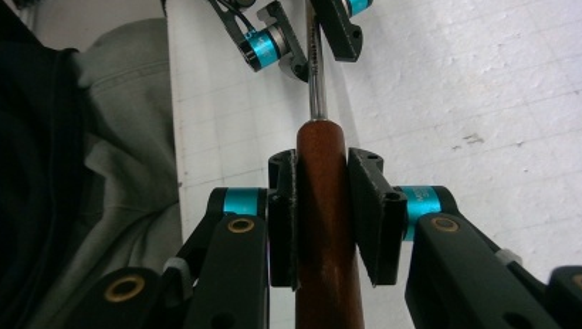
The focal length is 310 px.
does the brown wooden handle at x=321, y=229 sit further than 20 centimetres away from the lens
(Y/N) N
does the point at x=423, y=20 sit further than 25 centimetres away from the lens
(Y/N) N
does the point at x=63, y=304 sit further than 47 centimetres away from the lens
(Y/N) N
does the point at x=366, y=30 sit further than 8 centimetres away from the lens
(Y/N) Y
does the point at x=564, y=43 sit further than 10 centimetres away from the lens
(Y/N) Y
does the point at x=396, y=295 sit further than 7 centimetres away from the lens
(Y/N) Y
